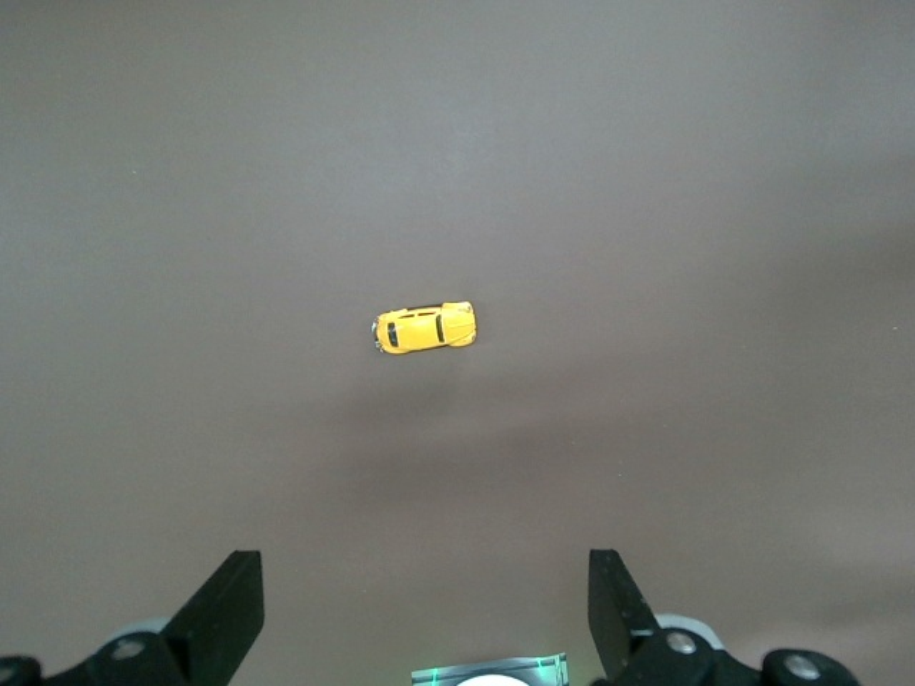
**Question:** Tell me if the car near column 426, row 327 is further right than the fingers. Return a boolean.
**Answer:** false

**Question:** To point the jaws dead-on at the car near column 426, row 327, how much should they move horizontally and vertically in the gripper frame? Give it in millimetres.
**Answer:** left by 27 mm and up by 48 mm

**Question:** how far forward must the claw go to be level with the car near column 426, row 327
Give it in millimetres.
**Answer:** 420 mm

